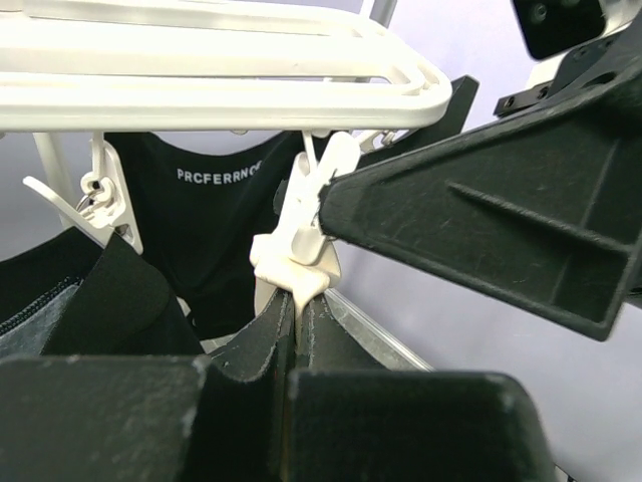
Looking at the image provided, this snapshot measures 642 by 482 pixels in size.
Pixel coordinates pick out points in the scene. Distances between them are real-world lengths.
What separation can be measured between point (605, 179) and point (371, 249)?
7.1 cm

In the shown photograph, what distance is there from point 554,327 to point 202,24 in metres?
0.63

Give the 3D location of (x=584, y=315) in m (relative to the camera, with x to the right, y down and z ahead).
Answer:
(0.071, 0.019, 0.105)

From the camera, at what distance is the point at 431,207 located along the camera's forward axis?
0.10 metres

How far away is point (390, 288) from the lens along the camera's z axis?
759 mm

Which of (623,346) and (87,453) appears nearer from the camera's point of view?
(87,453)

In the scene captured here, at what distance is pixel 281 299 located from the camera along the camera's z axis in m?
0.12

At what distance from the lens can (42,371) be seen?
1.32 inches

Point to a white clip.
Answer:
[319, 185]

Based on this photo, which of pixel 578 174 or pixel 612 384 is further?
pixel 612 384

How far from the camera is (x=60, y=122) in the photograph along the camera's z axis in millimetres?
120

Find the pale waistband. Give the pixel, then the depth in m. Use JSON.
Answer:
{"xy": [293, 265], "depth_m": 0.131}

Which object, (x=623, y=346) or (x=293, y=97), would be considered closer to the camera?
(x=293, y=97)

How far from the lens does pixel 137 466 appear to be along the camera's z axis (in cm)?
2.9

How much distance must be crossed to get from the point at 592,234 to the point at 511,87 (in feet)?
1.66

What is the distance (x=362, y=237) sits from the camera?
0.10 m

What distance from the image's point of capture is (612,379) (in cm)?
56.9

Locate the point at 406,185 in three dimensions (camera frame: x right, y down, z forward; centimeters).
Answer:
(2.2, -1.5, 9.9)

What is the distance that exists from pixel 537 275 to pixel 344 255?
69.6cm
